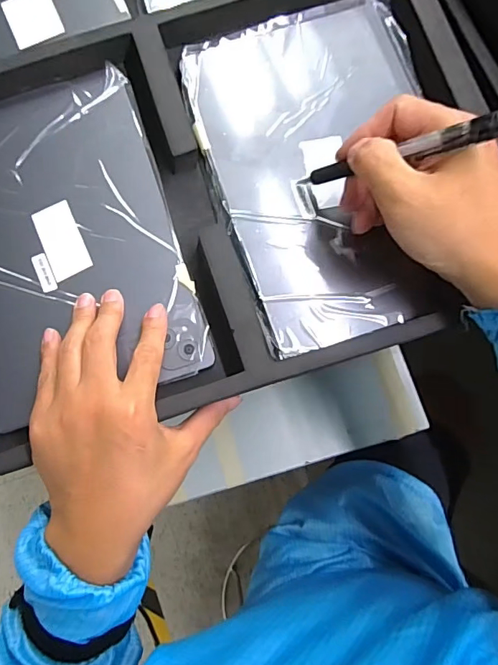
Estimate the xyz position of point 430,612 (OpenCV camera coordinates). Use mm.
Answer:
(143, 226, 384)

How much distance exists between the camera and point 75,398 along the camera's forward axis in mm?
271

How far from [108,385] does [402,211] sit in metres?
0.20

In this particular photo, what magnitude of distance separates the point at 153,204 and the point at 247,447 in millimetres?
303

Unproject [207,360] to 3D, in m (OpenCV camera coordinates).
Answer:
(-0.032, 0.021, 0.327)

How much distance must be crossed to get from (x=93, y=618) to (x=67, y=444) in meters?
0.11

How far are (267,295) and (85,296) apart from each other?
132mm

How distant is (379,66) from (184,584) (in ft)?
3.40

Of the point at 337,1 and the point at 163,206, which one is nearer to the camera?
the point at 163,206

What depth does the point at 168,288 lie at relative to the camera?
33.6 cm

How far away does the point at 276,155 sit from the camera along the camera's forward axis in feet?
1.22

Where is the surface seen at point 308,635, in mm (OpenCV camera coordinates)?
(43, 226, 341)

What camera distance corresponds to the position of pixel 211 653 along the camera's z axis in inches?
12.07

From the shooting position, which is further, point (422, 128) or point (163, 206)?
point (163, 206)

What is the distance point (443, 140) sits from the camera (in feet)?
0.94

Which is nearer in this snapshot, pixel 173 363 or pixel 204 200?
pixel 173 363

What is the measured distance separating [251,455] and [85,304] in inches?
11.54

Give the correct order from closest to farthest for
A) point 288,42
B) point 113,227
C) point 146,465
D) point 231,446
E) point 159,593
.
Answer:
1. point 146,465
2. point 113,227
3. point 288,42
4. point 231,446
5. point 159,593

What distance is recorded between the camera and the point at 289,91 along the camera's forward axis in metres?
0.39

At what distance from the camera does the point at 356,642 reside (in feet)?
1.10

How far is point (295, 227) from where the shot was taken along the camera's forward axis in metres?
0.36

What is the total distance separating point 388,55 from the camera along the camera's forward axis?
398 mm

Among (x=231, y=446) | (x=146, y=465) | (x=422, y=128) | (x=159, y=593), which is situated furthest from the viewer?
(x=159, y=593)
